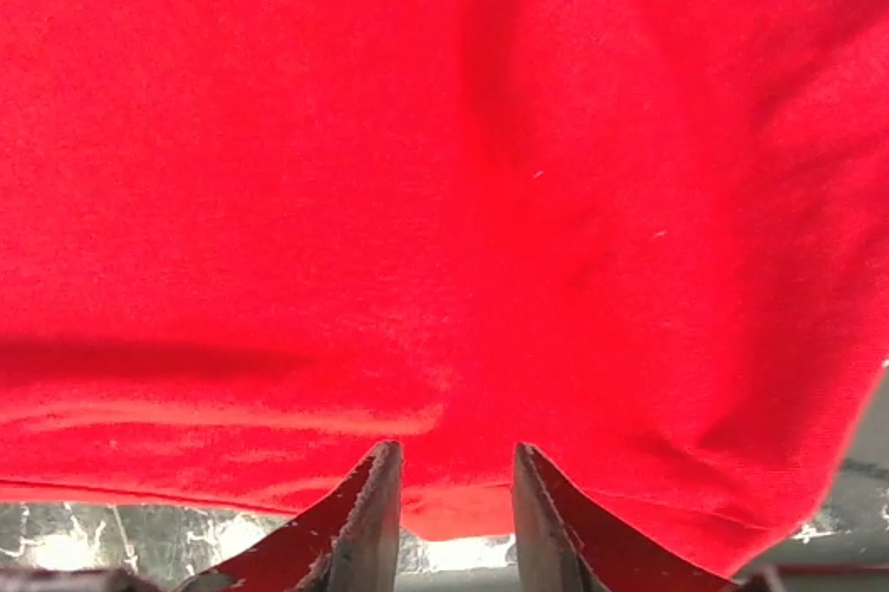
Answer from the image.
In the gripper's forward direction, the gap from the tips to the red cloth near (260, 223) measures 7.5 cm.
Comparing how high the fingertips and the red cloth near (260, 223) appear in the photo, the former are lower.
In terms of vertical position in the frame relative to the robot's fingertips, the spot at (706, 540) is further down.
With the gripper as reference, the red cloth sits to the left.
